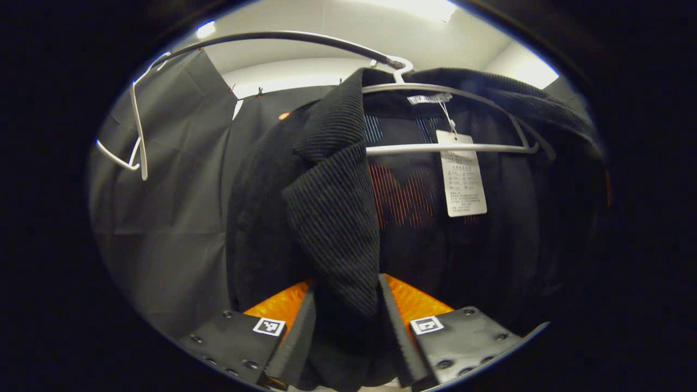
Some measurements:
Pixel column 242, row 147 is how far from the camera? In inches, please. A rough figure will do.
About 30 in.
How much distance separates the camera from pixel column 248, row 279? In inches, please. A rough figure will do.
About 5 in.
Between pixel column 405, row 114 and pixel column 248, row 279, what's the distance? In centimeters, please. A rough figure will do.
About 24 cm.
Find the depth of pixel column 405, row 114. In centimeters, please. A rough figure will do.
About 16 cm.
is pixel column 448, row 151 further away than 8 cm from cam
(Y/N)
Y.
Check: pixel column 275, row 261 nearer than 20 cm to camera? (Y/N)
Y.
